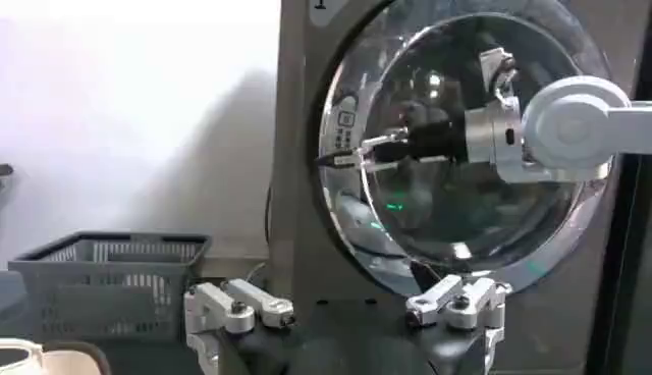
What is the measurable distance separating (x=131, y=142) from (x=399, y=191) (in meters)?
1.13

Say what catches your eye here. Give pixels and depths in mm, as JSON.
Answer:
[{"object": "door", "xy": [458, 215], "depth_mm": 576}]

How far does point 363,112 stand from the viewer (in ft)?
1.70

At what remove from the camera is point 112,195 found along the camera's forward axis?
1287 mm

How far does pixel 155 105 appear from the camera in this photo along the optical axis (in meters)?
1.27

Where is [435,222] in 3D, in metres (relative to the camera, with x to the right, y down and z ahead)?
(0.191, 0.059, 0.575)

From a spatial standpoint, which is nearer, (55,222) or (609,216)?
(609,216)

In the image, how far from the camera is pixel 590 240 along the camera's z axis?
603 mm

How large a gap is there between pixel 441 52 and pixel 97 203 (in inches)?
52.09

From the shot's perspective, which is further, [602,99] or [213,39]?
[213,39]

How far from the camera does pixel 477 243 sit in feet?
1.90

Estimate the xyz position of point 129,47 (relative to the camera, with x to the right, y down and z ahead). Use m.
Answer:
(-0.716, -0.519, 1.232)

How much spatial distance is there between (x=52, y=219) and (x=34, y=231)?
0.262 feet

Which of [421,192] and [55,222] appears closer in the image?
[421,192]

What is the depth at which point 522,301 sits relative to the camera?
602 millimetres

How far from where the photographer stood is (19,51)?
1.19 m

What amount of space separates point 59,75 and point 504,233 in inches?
59.29

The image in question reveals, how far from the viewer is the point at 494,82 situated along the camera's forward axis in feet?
1.28
